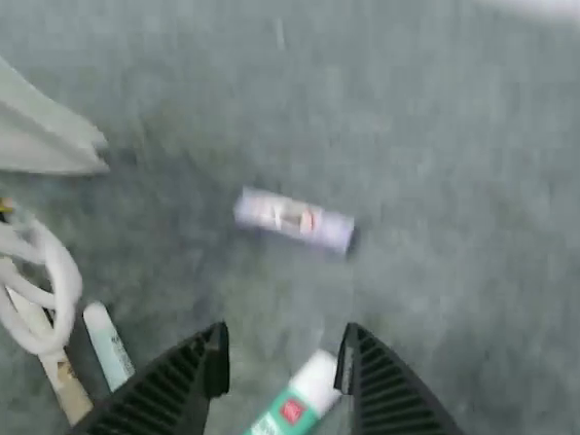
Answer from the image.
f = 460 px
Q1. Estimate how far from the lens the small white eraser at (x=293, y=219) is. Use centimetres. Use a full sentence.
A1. The camera sees the small white eraser at (x=293, y=219) at a depth of 24.6 centimetres.

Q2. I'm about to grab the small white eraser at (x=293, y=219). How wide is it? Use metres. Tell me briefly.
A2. The small white eraser at (x=293, y=219) is roughly 0.021 metres across.

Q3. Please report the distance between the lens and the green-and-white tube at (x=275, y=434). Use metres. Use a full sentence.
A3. The green-and-white tube at (x=275, y=434) lies at roughly 0.205 metres from the camera.

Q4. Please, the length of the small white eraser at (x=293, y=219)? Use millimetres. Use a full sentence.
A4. The longest visible dimension of the small white eraser at (x=293, y=219) is 66 millimetres.

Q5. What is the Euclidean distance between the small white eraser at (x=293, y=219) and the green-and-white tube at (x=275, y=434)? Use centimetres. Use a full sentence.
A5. The segment joining the small white eraser at (x=293, y=219) and the green-and-white tube at (x=275, y=434) has a length of 10.6 centimetres.

